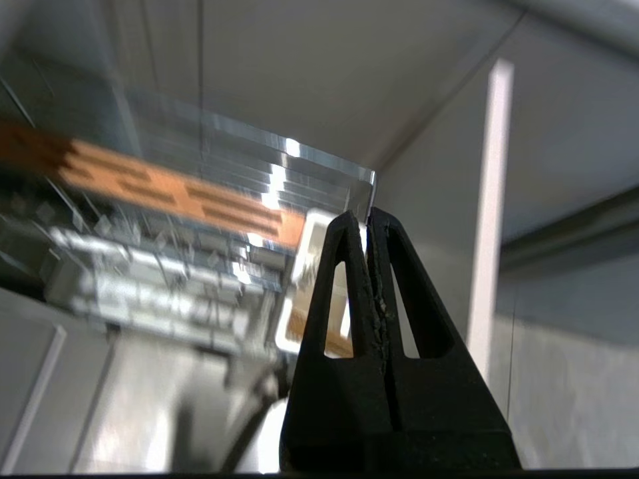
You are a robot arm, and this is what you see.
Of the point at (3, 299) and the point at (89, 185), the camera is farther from the point at (89, 185).
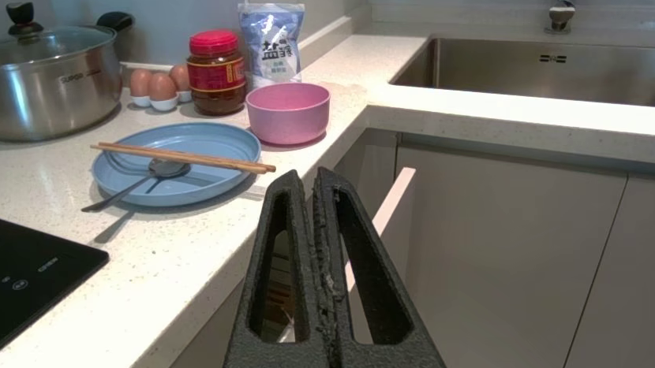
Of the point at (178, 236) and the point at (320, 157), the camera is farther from the point at (320, 157).
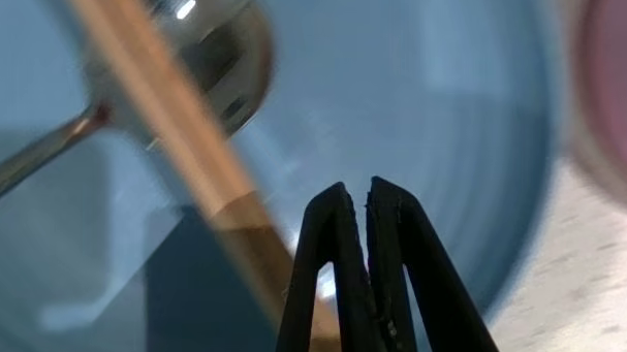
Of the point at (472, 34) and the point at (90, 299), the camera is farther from the point at (472, 34).
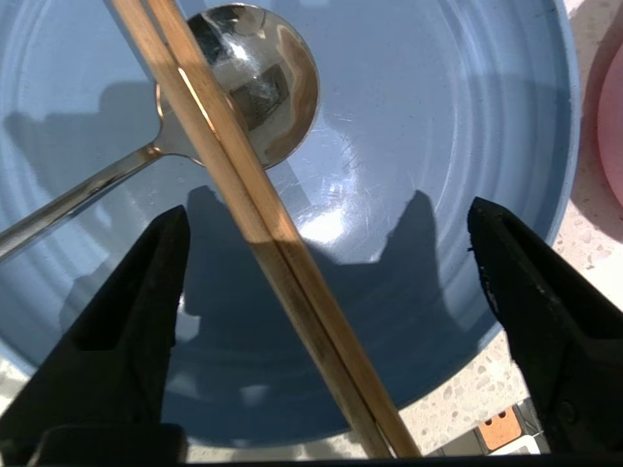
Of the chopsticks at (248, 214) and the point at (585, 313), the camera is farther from the chopsticks at (248, 214).
